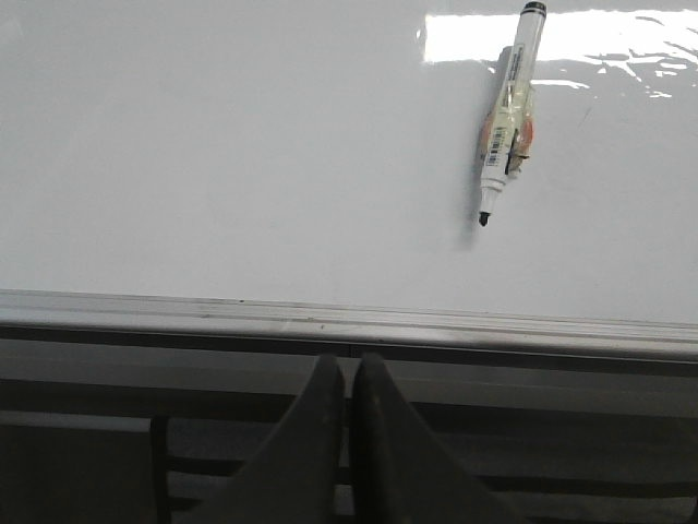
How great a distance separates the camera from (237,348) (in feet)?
1.018

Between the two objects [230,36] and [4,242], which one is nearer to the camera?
[4,242]

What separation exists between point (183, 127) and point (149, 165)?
0.102 feet

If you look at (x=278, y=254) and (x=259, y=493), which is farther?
(x=278, y=254)

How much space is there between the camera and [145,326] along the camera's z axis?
0.305m

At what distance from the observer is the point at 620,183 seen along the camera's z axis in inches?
12.80

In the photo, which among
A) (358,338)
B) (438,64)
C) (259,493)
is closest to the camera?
(259,493)

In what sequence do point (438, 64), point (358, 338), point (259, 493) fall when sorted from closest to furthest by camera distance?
point (259, 493) → point (358, 338) → point (438, 64)

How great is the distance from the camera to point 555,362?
311mm

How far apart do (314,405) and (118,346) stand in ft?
0.845

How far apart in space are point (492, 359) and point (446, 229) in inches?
3.14

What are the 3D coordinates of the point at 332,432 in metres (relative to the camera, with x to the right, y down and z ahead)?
(-0.003, 0.029, 0.083)

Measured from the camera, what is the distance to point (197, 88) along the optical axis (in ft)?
1.105

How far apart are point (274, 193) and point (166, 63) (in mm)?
109

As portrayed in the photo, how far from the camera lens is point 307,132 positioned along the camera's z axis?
1.088 ft

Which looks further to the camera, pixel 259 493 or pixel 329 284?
pixel 329 284

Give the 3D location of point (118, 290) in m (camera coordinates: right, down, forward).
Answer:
(-0.133, 0.029, 0.312)

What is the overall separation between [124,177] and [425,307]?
195 millimetres

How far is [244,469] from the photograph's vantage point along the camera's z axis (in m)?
0.072

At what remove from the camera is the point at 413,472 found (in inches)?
2.83

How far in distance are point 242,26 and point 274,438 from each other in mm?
318

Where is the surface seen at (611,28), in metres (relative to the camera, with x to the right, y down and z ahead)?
(0.166, -0.134, 0.346)

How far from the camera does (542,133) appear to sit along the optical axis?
332 mm
